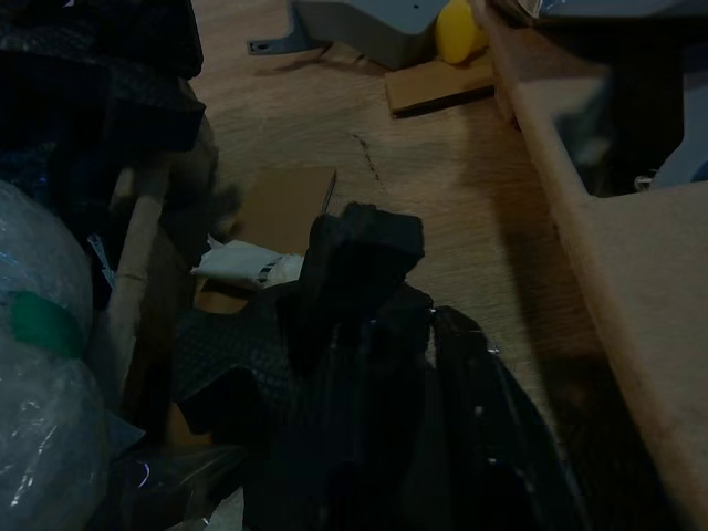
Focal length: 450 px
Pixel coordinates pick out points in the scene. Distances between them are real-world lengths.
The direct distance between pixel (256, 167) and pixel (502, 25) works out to 13 centimeters.
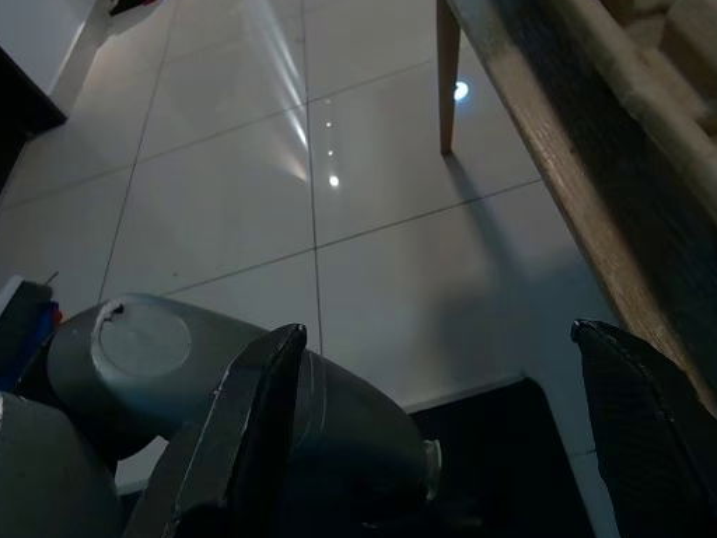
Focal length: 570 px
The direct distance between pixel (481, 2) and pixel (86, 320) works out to 30 centimeters.
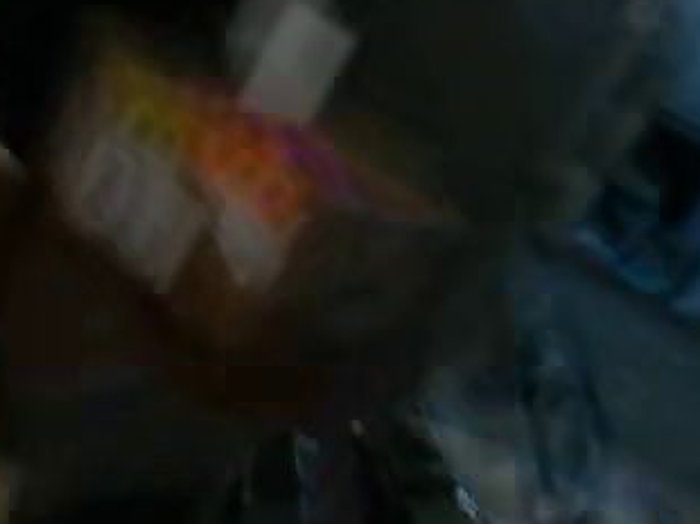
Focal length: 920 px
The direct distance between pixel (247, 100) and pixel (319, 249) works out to 22 centimeters.
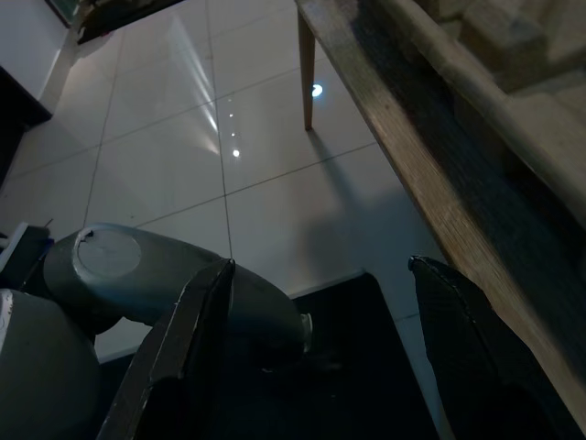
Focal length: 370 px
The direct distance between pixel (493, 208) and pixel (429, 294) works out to 6 centimeters.
